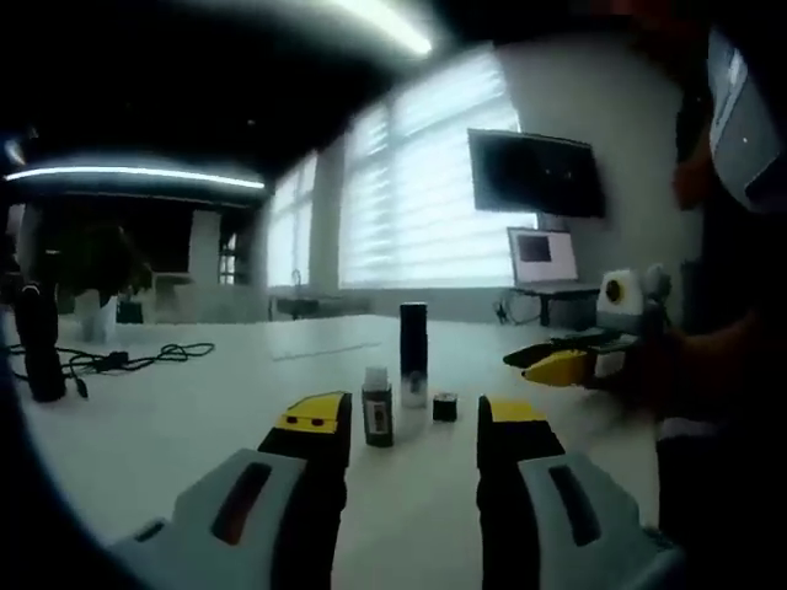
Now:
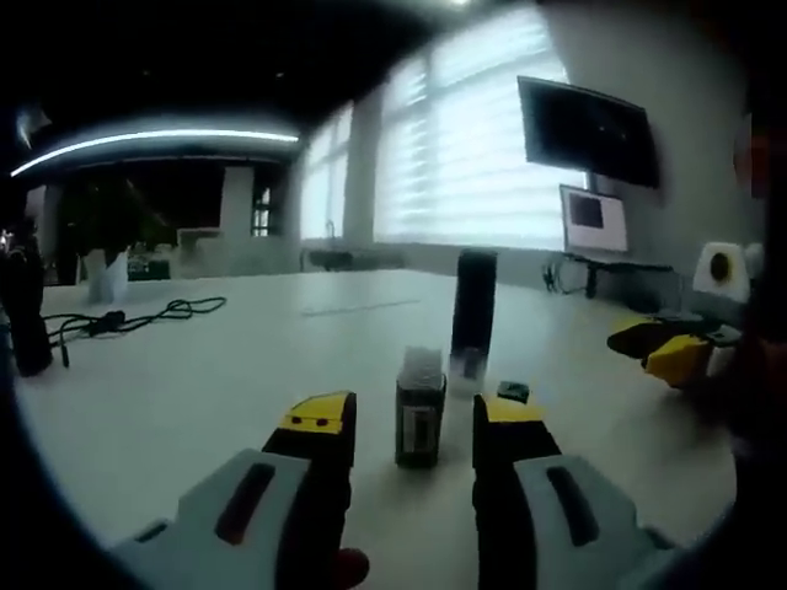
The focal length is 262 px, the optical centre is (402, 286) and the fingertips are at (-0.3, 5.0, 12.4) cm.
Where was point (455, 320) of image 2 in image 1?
[401, 352]
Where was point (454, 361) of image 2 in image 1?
[403, 382]
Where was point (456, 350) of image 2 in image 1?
[405, 374]
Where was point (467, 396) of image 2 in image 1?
[416, 407]
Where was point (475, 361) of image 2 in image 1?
[417, 380]
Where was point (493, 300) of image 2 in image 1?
[427, 335]
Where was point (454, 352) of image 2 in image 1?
[403, 375]
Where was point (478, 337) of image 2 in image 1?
[419, 363]
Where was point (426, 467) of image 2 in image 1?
[386, 452]
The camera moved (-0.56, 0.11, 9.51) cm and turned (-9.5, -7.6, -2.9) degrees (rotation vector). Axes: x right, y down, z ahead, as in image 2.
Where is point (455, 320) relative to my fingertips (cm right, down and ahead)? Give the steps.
In image 1: (401, 352)
Lens distortion: small
Corrected for the turn = (401, 352) rotated by (9.5, 7.6, 2.9) degrees = (433, 308)
Shift in x = 433 − 455 = -22 px
Pixels from centre = 433 − 402 = 31 px
Depth = (focal length × move right − pixels from centre × move ahead) ÷ shift = (262 × (-0.56) − 31 × 9.51) ÷ (-22) = (-146.72 − 294.81) ÷ (-22) = -441.53 ÷ (-22) = 20.1 cm
Right of the camera = (x − centre x) × depth ÷ focal length = (455 − 402) × 20.1 ÷ 262 = 4.1 cm
Down from the camera = (y − centre y) × depth ÷ focal length = (320 − 286) × 20.1 ÷ 262 = 2.6 cm
From the fingertips = (right, down, depth) − fingertips = (4.1, 2.6, 20.1) − (-0.3, 5.0, 12.4) = (4.4, -2.4, 7.7) cm
Between the fingers? no
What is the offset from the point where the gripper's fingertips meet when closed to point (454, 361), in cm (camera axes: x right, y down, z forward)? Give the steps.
In image 1: (403, 382)
Lens distortion: too large to triangulate
Estimated depth ≈ 20.2 cm
Right of the camera ≈ 4.1 cm
Down from the camera ≈ 6.1 cm
From the fingertips = (right, down, depth) − fingertips = (4.1, 6.1, 20.2) − (-0.3, 5.0, 12.4) = (4.4, 1.1, 7.8) cm
Between the fingers? no
